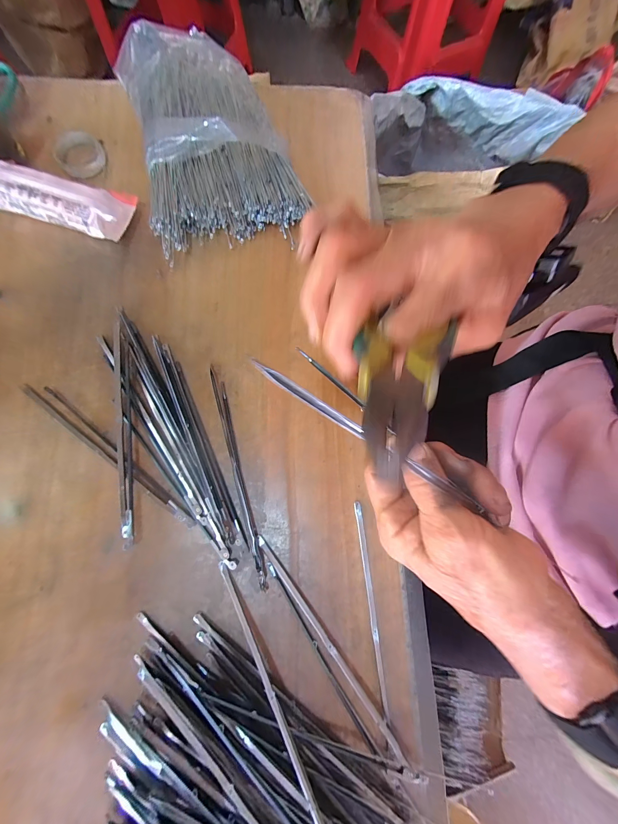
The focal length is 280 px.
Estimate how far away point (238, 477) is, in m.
0.232
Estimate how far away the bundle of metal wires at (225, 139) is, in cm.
28.0
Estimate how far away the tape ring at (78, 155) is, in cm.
28.6
